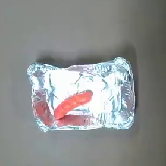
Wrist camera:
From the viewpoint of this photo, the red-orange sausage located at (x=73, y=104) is 53.3 centimetres away.
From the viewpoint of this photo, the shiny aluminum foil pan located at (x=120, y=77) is 51.3 centimetres away.
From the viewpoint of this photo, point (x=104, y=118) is 53.2 centimetres away.
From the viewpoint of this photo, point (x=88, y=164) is 56.6 centimetres away.
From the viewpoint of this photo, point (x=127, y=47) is 52.2 centimetres away.
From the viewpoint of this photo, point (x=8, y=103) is 56.5 centimetres away.
